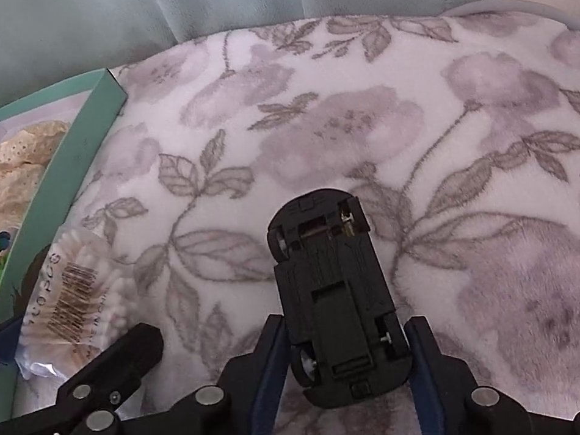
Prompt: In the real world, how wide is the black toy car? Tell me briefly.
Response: Just about 3.3 cm.

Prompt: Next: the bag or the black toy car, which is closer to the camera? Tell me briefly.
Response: Should be the black toy car.

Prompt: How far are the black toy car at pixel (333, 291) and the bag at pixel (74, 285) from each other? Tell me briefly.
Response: ~11.8 cm

